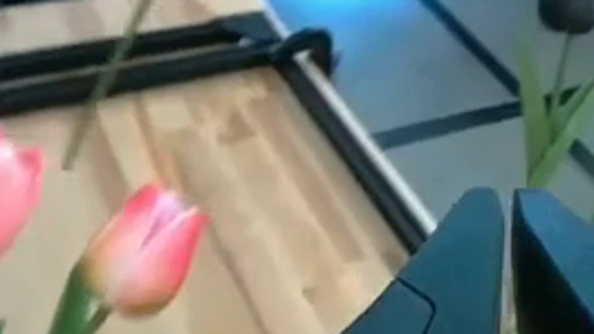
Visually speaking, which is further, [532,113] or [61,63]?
[61,63]

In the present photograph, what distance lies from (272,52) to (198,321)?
12.91 inches

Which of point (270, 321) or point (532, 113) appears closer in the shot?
point (532, 113)

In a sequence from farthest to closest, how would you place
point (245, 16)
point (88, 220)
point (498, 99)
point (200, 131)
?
point (498, 99)
point (245, 16)
point (200, 131)
point (88, 220)

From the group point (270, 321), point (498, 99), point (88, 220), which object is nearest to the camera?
point (270, 321)

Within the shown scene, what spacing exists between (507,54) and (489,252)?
2.392 metres

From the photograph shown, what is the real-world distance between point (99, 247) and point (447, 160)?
1744 mm

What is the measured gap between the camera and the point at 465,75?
7.390 ft

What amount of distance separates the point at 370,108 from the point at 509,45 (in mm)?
626

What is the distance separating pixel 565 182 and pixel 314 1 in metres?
1.101

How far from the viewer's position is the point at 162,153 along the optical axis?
27.95 inches

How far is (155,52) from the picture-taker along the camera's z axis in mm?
805

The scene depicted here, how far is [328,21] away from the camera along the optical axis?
2438 millimetres

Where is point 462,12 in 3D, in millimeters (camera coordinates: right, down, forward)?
(594, -556, 2536)

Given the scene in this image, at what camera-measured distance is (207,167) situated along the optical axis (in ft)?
2.297

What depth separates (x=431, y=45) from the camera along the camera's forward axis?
2365 millimetres

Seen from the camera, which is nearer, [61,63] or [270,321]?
[270,321]

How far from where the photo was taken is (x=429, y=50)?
234.2 cm

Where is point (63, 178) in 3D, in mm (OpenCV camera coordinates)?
(-194, 7, 685)

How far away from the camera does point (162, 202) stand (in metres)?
0.272

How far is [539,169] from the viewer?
1.346 ft

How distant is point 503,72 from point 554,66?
200 millimetres

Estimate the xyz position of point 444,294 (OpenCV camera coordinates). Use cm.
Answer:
(1.5, 1.2, 7.1)
